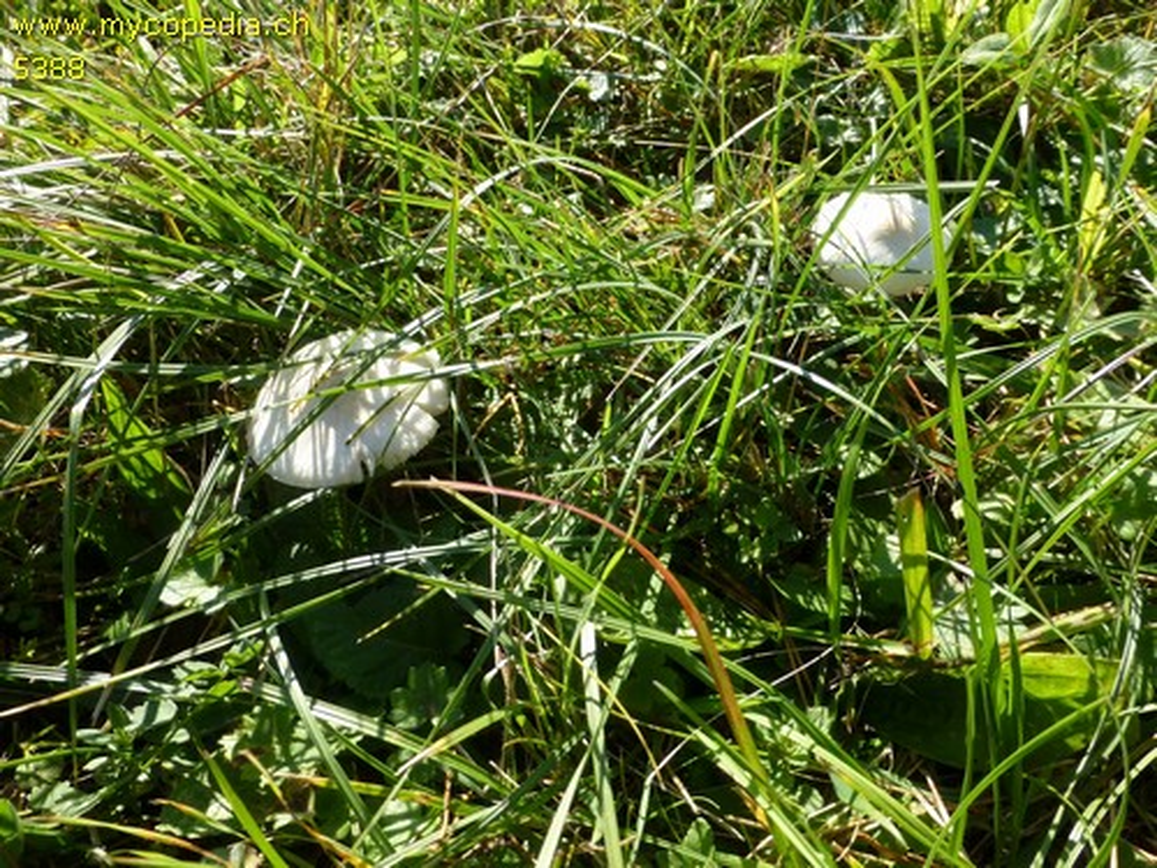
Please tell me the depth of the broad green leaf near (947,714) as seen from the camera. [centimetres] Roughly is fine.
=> 42 cm.
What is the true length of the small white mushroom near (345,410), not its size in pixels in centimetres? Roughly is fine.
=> 5 cm.
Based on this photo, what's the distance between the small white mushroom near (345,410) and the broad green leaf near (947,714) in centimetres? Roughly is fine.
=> 15 cm.
